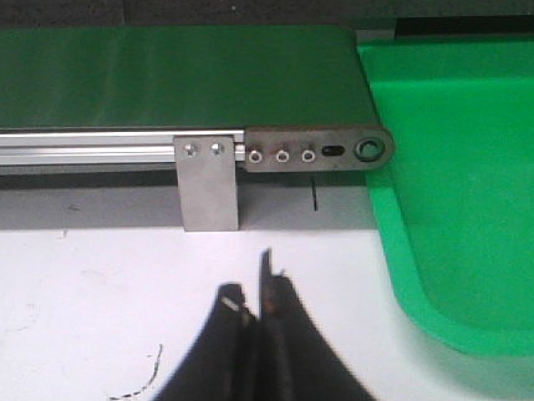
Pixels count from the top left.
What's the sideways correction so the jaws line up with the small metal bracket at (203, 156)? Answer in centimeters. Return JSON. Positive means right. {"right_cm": -2.8}
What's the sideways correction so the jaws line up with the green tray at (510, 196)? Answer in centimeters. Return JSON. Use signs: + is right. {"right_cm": 16.2}
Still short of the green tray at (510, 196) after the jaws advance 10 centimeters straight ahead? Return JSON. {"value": true}
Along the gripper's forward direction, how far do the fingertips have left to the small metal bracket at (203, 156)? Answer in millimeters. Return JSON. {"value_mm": 219}
